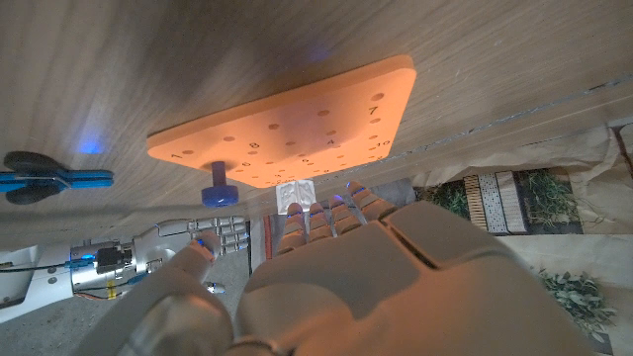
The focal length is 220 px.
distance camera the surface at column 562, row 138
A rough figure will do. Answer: 43 cm
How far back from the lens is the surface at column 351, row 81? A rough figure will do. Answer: 14 cm
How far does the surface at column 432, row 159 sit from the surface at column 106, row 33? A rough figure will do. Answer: 48 cm
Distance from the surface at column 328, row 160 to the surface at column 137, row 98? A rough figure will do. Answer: 21 cm
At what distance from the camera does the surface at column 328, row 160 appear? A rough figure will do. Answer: 30 cm
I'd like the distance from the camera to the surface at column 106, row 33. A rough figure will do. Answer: 9 cm
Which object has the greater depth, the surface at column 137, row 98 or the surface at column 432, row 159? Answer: the surface at column 432, row 159
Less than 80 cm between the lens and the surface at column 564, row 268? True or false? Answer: true
